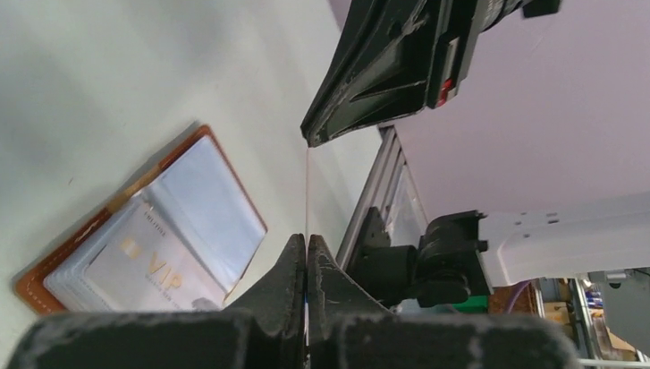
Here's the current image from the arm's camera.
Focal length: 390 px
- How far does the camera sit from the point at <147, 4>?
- About 0.258 meters.
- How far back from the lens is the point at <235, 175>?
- Approximately 0.294 meters.
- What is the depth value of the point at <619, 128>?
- Maybe 0.592 meters.
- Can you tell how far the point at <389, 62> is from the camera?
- Approximately 0.234 meters.
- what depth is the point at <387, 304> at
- It's 0.438 meters away.
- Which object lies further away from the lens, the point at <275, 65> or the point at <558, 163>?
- The point at <558, 163> is the farther one.
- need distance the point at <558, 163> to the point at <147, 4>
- approx 0.649 meters
